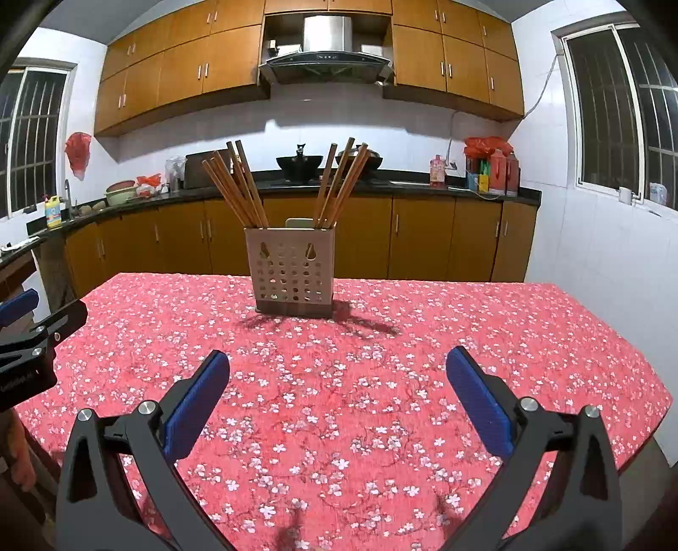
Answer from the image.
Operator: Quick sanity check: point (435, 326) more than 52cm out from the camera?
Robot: no
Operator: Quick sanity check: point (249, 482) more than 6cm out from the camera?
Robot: yes
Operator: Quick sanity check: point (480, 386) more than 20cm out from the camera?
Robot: no
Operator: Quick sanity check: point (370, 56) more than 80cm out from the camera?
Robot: yes
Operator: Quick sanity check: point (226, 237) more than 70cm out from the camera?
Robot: yes
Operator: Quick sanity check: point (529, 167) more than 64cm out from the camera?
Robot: yes
